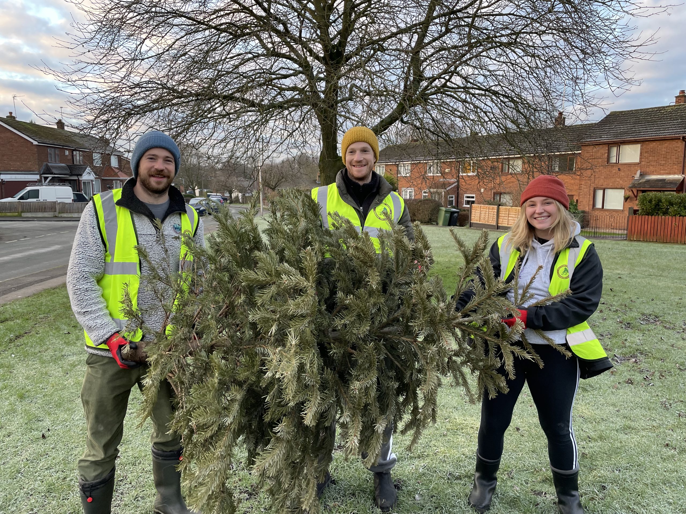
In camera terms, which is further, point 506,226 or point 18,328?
point 506,226

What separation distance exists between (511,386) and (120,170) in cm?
1471

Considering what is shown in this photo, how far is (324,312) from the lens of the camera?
1.84 meters

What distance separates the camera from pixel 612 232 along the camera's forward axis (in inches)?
936

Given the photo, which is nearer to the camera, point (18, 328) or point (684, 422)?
point (684, 422)

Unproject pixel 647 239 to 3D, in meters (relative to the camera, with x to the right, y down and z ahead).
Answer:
(14.01, -0.82, 19.94)

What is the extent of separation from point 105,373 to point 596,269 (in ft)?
9.88

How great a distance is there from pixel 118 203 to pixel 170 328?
1.04m

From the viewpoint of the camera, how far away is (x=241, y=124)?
8.02 m

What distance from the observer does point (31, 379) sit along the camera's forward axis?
5055 millimetres

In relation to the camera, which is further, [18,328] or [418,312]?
[18,328]

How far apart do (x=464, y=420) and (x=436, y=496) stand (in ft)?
4.07

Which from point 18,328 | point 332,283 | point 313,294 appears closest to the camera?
point 313,294

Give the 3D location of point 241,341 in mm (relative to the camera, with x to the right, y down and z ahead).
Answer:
(-439, 369, 1878)

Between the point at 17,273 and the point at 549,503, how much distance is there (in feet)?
45.0

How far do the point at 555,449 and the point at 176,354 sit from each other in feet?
7.96

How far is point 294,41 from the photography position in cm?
735

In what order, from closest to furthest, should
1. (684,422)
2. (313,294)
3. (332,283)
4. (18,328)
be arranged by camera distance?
1. (313,294)
2. (332,283)
3. (684,422)
4. (18,328)

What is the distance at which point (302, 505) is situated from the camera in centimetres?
176

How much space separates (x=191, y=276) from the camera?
6.76ft

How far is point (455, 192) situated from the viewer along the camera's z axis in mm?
37969

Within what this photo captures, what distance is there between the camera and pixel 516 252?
293 cm

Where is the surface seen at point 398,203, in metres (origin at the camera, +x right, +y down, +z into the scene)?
(0.40, -0.39, 3.15)
